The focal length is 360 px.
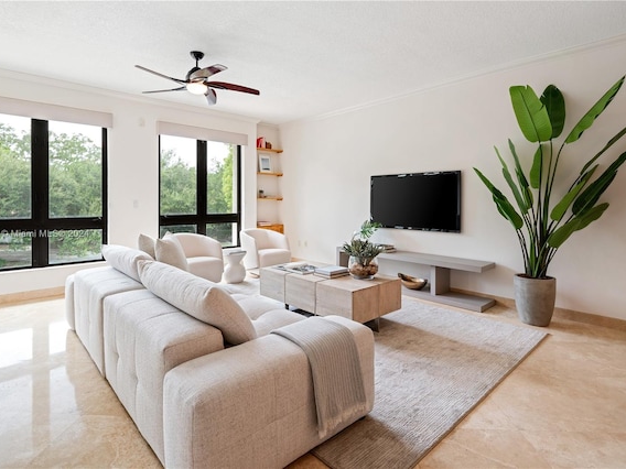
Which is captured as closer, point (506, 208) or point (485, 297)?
point (506, 208)

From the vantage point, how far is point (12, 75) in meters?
3.97

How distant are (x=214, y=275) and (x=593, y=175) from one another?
4.21m

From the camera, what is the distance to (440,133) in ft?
15.3

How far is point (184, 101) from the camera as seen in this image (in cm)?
522

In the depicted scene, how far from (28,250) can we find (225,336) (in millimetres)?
3984

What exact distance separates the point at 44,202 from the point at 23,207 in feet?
0.71

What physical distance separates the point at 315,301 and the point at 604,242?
2.80m

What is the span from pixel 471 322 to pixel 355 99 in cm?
336

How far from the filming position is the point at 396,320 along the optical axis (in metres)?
3.56

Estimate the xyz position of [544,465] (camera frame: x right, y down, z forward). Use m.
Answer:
(1.04, 1.03, 1.66)

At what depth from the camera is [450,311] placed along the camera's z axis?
393 centimetres

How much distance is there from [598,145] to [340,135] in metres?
3.37

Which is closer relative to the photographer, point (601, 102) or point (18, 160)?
point (601, 102)

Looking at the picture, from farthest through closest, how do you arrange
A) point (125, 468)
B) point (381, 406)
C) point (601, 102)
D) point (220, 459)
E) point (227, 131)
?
point (227, 131) > point (601, 102) > point (381, 406) > point (125, 468) > point (220, 459)

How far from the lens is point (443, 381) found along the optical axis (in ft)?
7.84

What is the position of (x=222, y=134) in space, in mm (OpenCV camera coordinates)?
(-1489, -1628, 5881)

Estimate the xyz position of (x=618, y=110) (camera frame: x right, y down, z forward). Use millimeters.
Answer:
(2789, -1134, 3420)

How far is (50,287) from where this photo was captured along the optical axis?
171 inches

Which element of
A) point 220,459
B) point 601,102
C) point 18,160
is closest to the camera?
point 220,459

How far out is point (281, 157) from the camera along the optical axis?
6.99 meters

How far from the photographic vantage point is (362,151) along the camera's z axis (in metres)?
5.58

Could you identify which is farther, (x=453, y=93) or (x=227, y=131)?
(x=227, y=131)
